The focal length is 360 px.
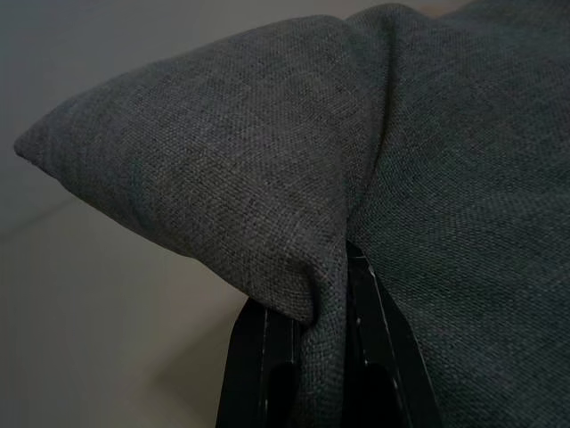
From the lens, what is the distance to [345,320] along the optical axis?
68 mm

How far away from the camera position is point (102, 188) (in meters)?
0.094

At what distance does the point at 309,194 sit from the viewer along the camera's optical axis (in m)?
0.073

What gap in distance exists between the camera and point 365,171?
10.7cm

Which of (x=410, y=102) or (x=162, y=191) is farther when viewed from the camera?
(x=410, y=102)

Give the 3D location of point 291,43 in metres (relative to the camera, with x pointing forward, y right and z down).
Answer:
(0.109, 0.001, -0.050)

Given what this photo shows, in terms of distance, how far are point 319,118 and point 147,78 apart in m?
0.048

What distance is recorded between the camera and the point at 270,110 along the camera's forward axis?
0.086 metres

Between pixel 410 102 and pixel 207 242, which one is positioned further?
pixel 410 102

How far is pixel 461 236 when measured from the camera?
92 millimetres

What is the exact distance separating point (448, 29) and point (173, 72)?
0.316 feet

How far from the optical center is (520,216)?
0.091m

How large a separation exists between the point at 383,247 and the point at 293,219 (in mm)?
41

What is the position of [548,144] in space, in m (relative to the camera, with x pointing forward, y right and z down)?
(0.101, 0.071, -0.018)

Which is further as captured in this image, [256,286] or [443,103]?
[443,103]

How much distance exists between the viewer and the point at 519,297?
81 millimetres

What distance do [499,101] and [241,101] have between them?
0.078 m

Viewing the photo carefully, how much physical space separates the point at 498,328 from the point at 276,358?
49 mm

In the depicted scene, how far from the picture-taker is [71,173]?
105 mm

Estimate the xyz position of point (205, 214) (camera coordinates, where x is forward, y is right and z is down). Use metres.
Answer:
(0.070, -0.016, 0.000)
